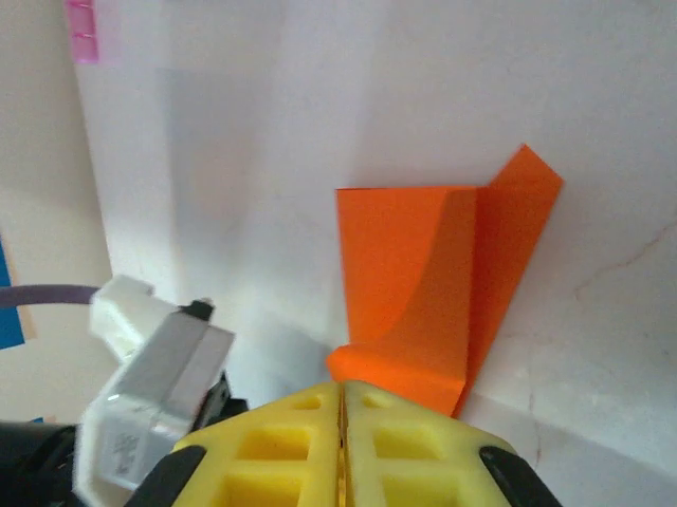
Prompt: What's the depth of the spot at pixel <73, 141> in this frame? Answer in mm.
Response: Its depth is about 623 millimeters.

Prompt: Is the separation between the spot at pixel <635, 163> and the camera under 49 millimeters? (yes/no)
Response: No.

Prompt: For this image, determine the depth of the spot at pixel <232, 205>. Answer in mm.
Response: Approximately 251 millimeters.

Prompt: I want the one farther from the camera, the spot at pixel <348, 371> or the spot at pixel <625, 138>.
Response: It would be the spot at pixel <348, 371>.

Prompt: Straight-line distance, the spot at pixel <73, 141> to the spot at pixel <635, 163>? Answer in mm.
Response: Close to 723 millimeters.

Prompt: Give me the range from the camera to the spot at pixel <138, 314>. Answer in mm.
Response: Maybe 141 millimeters.

